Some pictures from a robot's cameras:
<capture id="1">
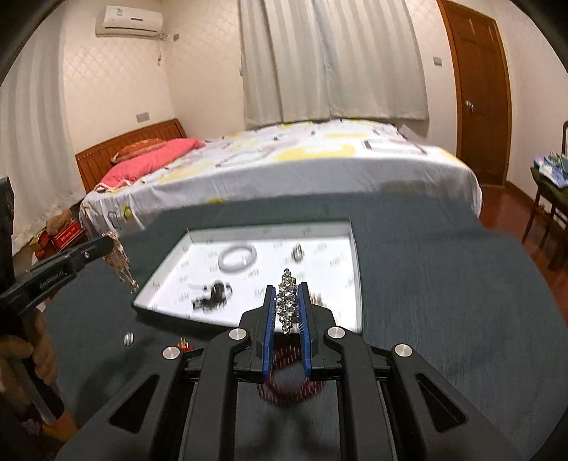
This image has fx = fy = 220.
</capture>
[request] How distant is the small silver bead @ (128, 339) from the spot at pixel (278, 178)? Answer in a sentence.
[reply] A string stretched from the spot at pixel (278, 178) to the small silver bead @ (128, 339) would measure 0.539 m.
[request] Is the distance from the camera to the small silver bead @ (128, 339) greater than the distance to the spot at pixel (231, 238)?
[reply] No.
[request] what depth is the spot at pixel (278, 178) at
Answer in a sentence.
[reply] The spot at pixel (278, 178) is at a depth of 0.612 m.
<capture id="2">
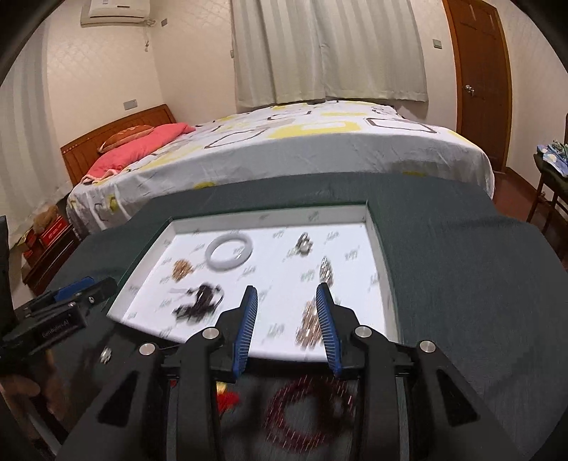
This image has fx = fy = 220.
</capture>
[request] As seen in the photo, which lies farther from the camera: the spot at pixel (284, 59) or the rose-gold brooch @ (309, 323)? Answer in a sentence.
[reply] Given the spot at pixel (284, 59) and the rose-gold brooch @ (309, 323), the farther one from the lens is the spot at pixel (284, 59).
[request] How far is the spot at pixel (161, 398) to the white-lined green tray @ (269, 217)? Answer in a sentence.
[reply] The distance of the spot at pixel (161, 398) from the white-lined green tray @ (269, 217) is about 0.281 m.
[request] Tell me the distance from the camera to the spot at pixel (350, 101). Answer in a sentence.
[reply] Seen from the camera, the spot at pixel (350, 101) lies at a depth of 1.423 m.
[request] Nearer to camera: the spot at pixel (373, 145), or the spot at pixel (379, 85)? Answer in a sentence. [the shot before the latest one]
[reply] In the depth comparison of the spot at pixel (373, 145) and the spot at pixel (379, 85), the closer one is the spot at pixel (373, 145).
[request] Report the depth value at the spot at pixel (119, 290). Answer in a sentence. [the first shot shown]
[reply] The spot at pixel (119, 290) appears at a camera distance of 0.339 m.
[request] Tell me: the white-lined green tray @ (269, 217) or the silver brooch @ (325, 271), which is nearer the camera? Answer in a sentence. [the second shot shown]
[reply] Checking the white-lined green tray @ (269, 217) against the silver brooch @ (325, 271), the one with less depth is the silver brooch.
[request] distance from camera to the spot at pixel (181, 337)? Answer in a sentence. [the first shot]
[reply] The spot at pixel (181, 337) appears at a camera distance of 0.244 m.
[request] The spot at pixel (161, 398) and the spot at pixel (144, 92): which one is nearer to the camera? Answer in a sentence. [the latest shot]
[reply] The spot at pixel (161, 398) and the spot at pixel (144, 92) differ in depth, and the closer of them is the spot at pixel (161, 398).
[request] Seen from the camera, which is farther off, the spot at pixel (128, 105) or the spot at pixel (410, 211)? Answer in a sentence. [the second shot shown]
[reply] Measured from the camera, the farther of the spot at pixel (128, 105) and the spot at pixel (410, 211) is the spot at pixel (128, 105).
